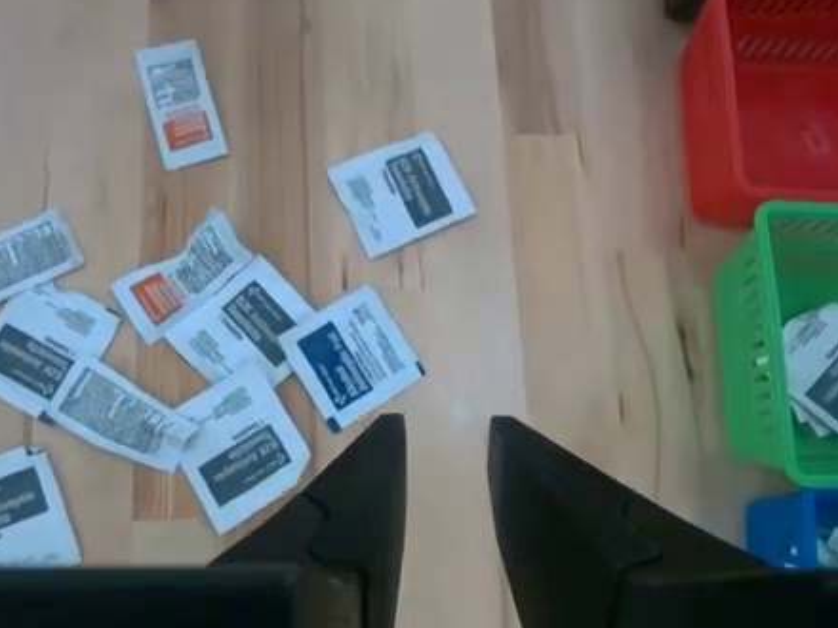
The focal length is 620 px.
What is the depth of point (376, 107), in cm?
30.7
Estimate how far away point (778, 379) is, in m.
0.234
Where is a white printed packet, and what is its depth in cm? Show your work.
Location: (353, 358)
Edges: (305, 386), (399, 328)
Span in the image = sqrt((399 - 305)^2 + (386 - 328)^2) = 110 px
Actual span ≈ 5.0 cm
Distance = focal length * actual span / span in the image = 620 * 5.0 / 110 = 28.2 cm
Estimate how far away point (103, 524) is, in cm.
26.1
